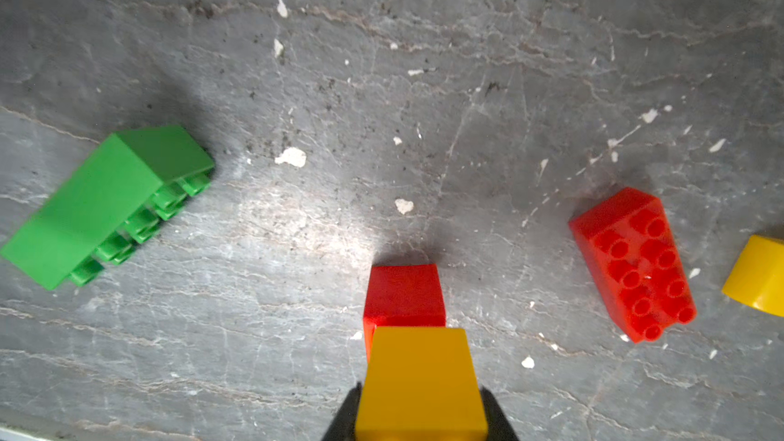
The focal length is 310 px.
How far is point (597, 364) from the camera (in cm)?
18.1
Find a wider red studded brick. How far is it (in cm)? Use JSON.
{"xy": [621, 233], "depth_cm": 13.3}
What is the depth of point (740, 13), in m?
0.12
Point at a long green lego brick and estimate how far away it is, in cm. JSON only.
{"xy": [128, 189], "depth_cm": 10.3}
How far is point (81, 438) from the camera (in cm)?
17.9
